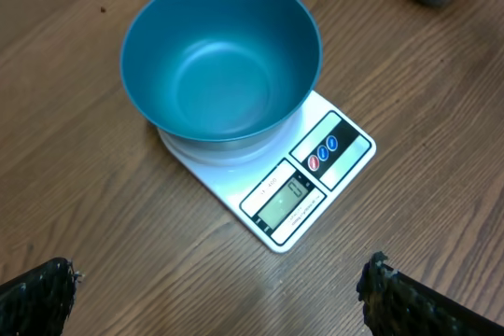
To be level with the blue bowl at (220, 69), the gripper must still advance 25.9 cm.
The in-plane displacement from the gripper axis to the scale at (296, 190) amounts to 7.2 cm right and 7.5 cm down.
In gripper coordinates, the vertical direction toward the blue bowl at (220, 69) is up.
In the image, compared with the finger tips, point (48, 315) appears lower.
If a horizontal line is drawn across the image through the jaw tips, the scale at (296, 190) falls above it.
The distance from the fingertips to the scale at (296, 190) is 21.0 cm.
